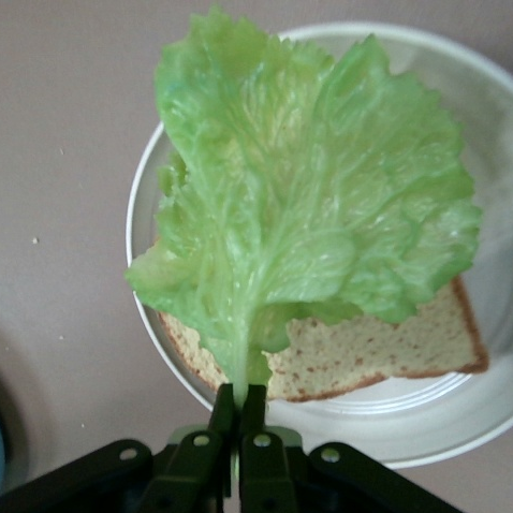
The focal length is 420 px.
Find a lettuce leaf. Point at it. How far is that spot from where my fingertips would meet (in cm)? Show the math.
Where the fingertips would meet: pixel (244, 410), depth ≈ 16.4 cm
Lettuce leaf: pixel (296, 225), depth ≈ 12.4 cm
Ahead = object depth - fingertip depth = 12.4 - 16.4 = -4.0 cm
Right of the fingertips ≈ 1.8 cm
Down from the fingertips ≈ -7.0 cm
Distance = sqrt(ahead^2 + right^2 + down^2) = sqrt((-4.0)^2 + 1.8^2 + (-7.0)^2) = 8.3 cm
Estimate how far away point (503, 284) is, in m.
0.17
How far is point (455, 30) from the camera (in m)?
0.16
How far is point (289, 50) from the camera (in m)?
0.11
